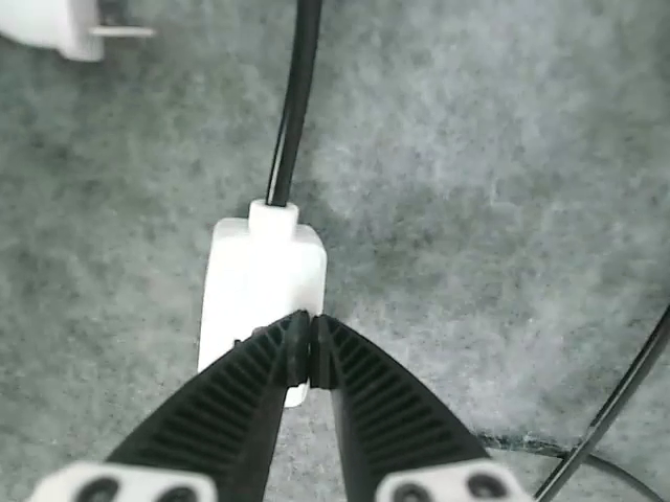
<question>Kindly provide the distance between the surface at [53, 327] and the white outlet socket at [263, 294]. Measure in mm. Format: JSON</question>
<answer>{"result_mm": 73}</answer>
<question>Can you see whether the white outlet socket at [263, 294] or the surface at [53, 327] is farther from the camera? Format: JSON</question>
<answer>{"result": "surface at [53, 327]"}</answer>
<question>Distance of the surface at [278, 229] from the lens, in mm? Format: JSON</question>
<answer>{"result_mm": 112}</answer>
